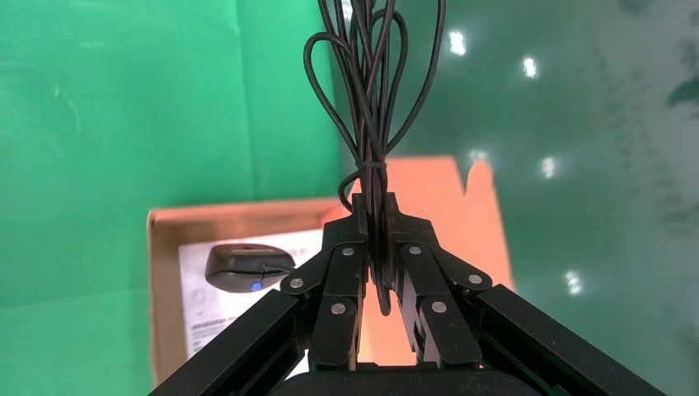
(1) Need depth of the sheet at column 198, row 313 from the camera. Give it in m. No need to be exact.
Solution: 0.31 m
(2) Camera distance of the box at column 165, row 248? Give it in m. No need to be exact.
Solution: 0.31 m
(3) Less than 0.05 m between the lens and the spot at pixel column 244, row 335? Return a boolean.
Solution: False
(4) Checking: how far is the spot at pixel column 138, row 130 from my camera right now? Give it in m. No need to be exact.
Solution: 0.32 m
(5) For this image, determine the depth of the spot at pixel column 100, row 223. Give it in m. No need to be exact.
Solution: 0.30 m
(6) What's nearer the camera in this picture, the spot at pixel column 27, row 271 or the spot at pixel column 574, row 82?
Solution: The spot at pixel column 27, row 271
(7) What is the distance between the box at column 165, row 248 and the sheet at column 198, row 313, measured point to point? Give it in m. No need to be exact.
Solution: 0.06 m
